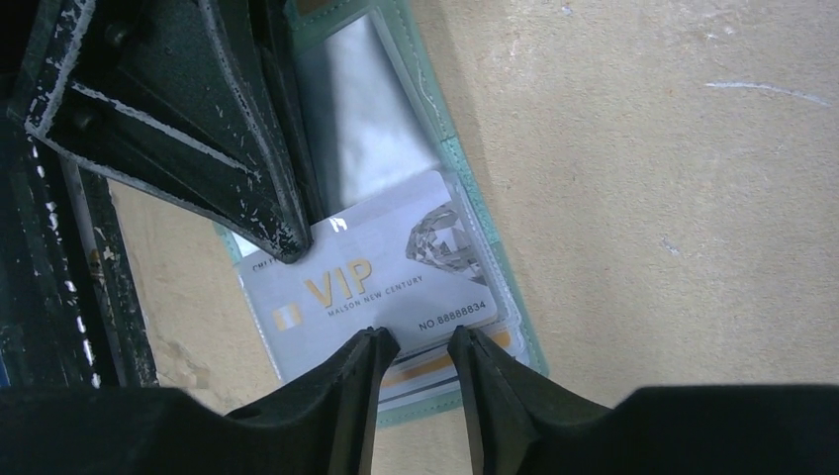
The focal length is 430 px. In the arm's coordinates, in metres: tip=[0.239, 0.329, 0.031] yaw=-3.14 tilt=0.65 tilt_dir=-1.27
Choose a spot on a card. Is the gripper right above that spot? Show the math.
Card: pixel (389, 272)
Where the gripper would land: (427, 336)
Offset right in the picture ≈ -0.014 m
Offset up in the picture ≈ 0.023 m
Picture right, in the arm's axes = (cos(yaw), sin(yaw)) = (cos(-3.14), sin(-3.14)) = (-1.000, -0.002)
Picture up, in the arm's axes = (-sin(yaw), cos(yaw)) = (0.002, -1.000)
Move = offset right * picture right + offset up * picture up = -0.014 * (-1.000, -0.002) + 0.023 * (0.002, -1.000) = (0.014, -0.023) m
New position = tip + move = (0.239, 0.329) + (0.014, -0.023) = (0.253, 0.306) m
Distance to move = sqrt(0.014^2 + (-0.023)^2) = 0.027 m
Lined up (within 0.02 m)? 0.027 >= 0.02, so no
